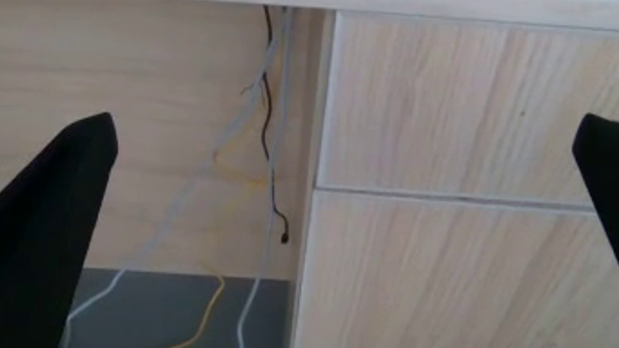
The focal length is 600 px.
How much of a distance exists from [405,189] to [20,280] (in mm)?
313

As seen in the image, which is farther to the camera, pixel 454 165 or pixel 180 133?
pixel 180 133

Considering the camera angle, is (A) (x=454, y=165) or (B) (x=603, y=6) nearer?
(B) (x=603, y=6)

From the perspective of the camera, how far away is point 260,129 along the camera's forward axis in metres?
0.986

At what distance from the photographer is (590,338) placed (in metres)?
0.505

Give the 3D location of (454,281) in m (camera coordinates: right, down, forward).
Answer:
(0.109, 0.080, 0.453)

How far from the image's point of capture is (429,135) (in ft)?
1.148

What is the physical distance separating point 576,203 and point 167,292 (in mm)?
999

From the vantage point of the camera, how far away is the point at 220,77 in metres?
0.919

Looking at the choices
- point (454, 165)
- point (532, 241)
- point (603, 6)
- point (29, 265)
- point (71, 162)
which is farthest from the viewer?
point (532, 241)

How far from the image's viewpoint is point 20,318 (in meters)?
0.087

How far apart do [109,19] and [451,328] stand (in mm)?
643

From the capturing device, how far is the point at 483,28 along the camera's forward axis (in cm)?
29.6

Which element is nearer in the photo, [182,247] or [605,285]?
[605,285]

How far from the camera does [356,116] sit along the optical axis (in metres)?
0.342

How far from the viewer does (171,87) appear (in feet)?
3.081

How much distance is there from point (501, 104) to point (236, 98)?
2.160 feet

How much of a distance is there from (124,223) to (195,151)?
0.265m

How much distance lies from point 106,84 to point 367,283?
0.641m

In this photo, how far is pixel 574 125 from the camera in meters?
0.340

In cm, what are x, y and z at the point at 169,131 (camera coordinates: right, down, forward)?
(-23.2, -7.2, 100.2)

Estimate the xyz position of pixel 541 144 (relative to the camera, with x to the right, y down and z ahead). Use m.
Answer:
(0.136, -0.018, 0.351)

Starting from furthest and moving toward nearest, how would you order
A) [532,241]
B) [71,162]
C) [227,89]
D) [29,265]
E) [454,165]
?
[227,89], [532,241], [454,165], [71,162], [29,265]
